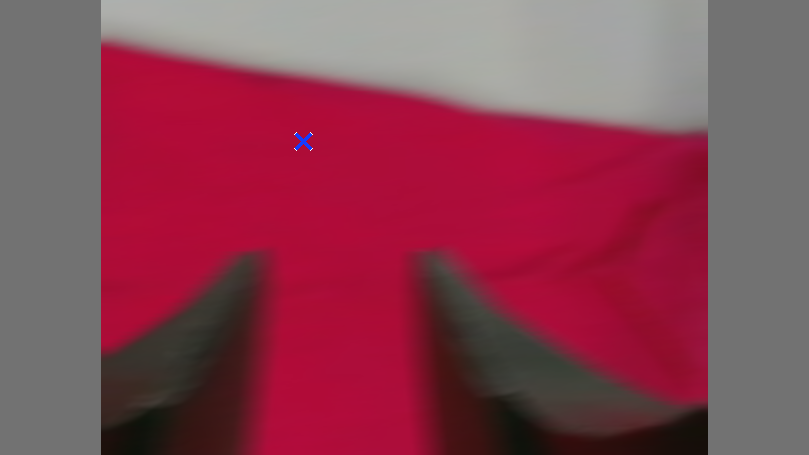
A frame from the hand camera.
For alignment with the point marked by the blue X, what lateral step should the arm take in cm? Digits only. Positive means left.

1.5

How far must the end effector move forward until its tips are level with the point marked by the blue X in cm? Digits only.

14.2

